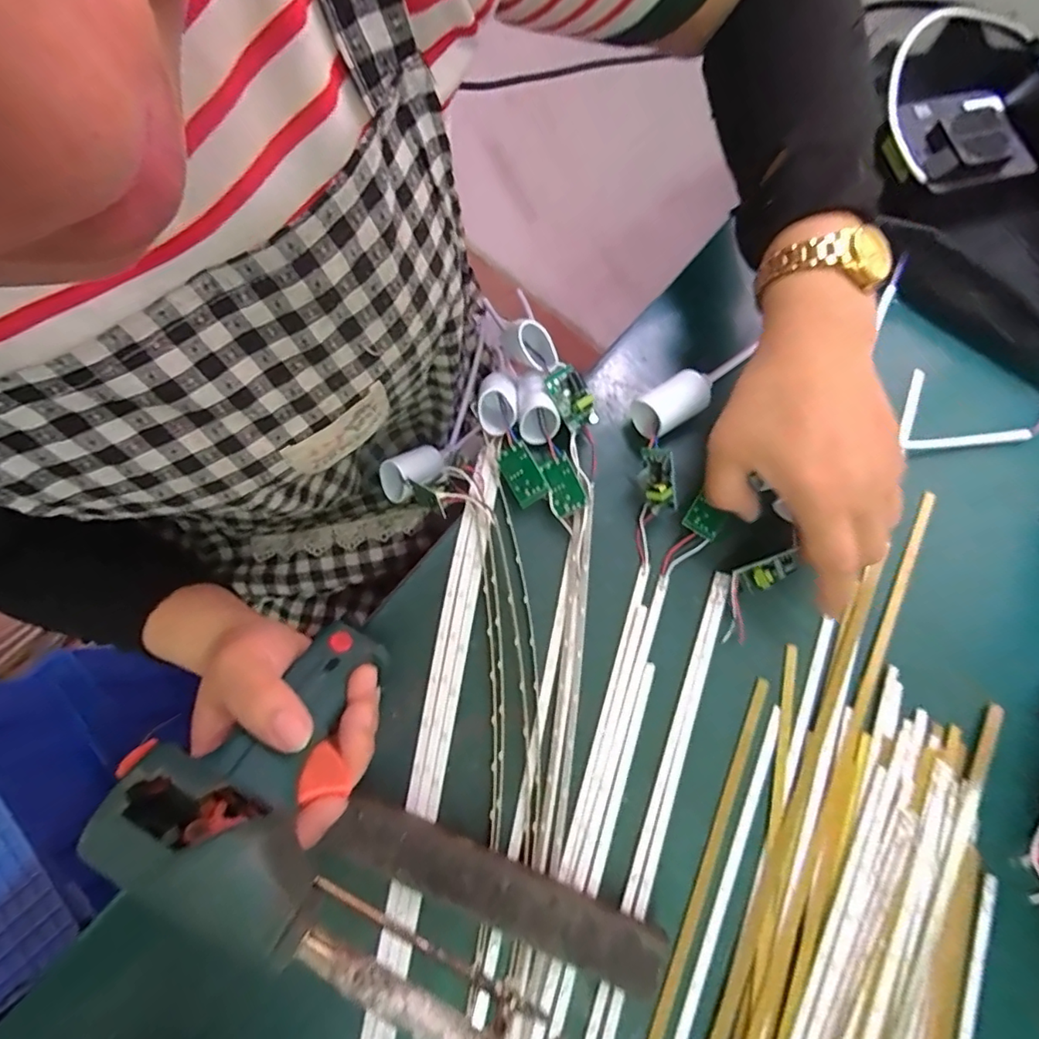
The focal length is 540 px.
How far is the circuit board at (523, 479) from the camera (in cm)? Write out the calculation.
Opposite edges: (505, 445), (534, 504)
Physical size ≈ 4.0 cm
Size in the image = sqrt((534 - 505)^2 + (504 - 445)^2) = 66 px
Distance = focal length * physical size / size in the image = 540 * 4.0 / 66 = 32.7 cm
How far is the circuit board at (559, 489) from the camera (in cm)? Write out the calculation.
Opposite edges: (548, 451), (565, 520)
Physical size ≈ 4.3 cm
Size in the image = sqrt((565 - 548)^2 + (520 - 451)^2) = 71 px
Distance = focal length * physical size / size in the image = 540 * 4.3 / 71 = 32.7 cm
